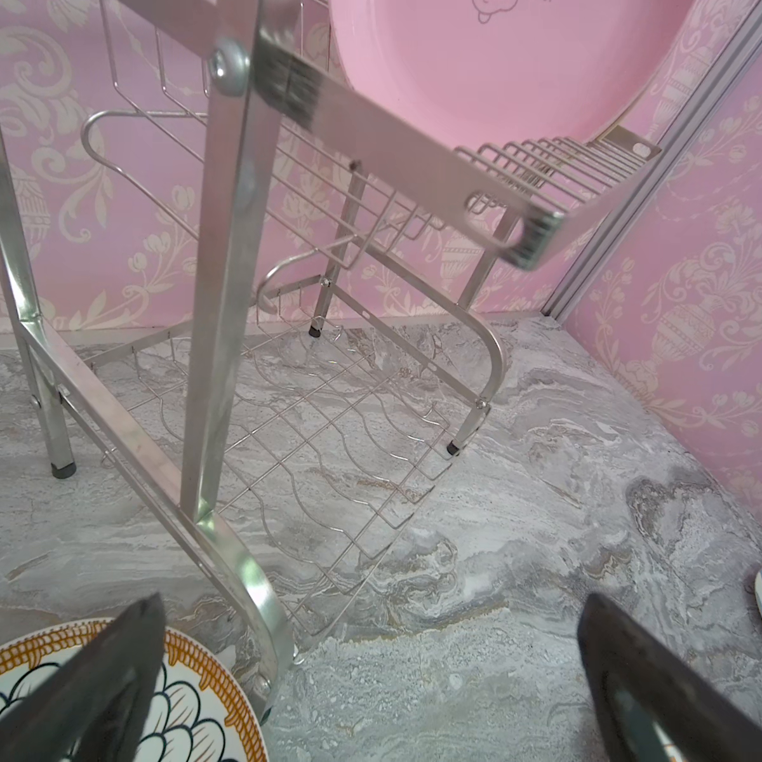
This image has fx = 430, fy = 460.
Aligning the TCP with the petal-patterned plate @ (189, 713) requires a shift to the left.
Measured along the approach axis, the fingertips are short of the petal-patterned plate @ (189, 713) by 9 centimetres.
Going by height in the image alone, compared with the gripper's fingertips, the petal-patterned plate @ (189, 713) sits lower.
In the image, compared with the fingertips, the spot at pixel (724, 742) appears lower.
